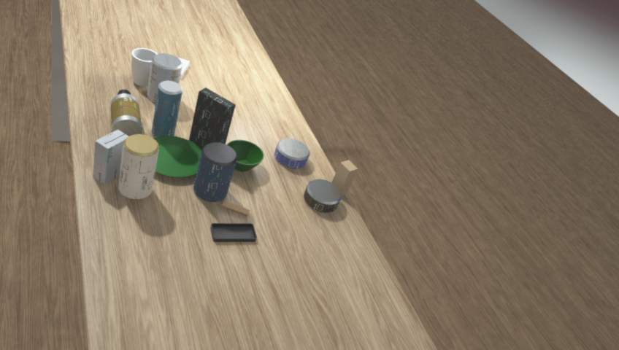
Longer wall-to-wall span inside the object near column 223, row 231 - 3.4 inches
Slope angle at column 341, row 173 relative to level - 90 deg
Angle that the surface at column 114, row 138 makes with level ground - 0 deg
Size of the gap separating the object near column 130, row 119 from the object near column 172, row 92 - 1.1 inches
